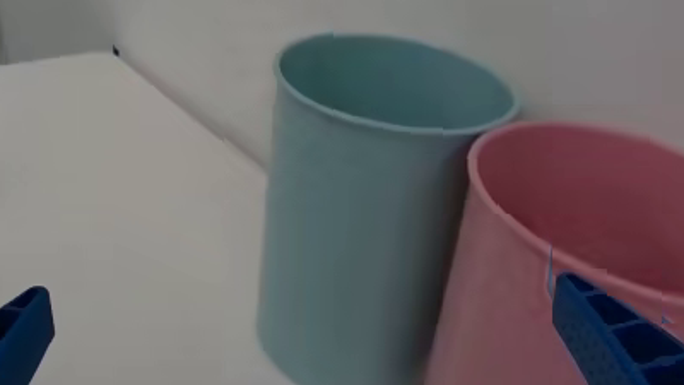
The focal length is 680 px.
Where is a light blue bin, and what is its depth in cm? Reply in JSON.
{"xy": [366, 243], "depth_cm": 41.5}
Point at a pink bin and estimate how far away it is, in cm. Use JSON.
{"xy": [563, 380], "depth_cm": 30.4}
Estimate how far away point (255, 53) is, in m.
0.728
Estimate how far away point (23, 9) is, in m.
1.313
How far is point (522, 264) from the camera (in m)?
0.302
